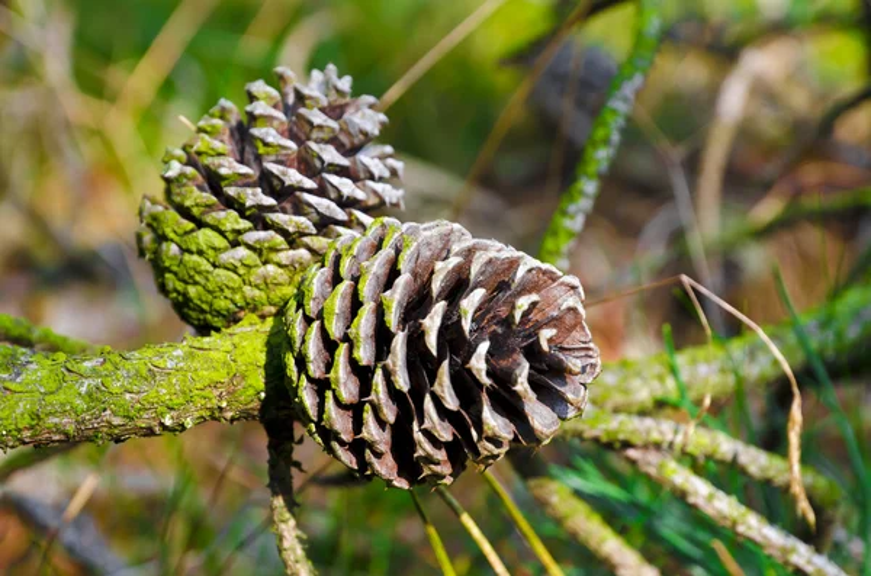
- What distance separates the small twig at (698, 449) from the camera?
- 0.285 metres
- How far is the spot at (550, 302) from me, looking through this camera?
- 0.223 metres
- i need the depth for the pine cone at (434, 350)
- 0.216 metres
